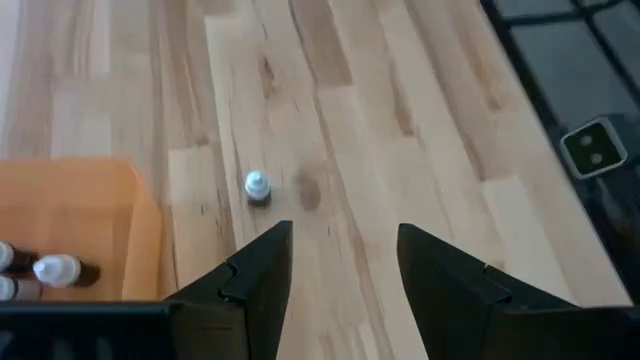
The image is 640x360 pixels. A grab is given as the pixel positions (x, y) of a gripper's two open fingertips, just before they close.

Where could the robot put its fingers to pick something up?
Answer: [[68, 319], [84, 232]]

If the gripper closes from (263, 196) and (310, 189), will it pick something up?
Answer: No

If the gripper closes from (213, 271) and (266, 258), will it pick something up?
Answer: No

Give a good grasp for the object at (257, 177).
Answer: [[234, 200], [282, 192]]

